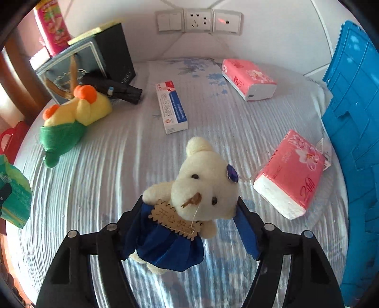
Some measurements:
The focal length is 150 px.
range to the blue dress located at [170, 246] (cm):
8.1
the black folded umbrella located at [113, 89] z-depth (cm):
24.1
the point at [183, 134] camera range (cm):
24.0
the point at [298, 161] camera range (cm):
15.7
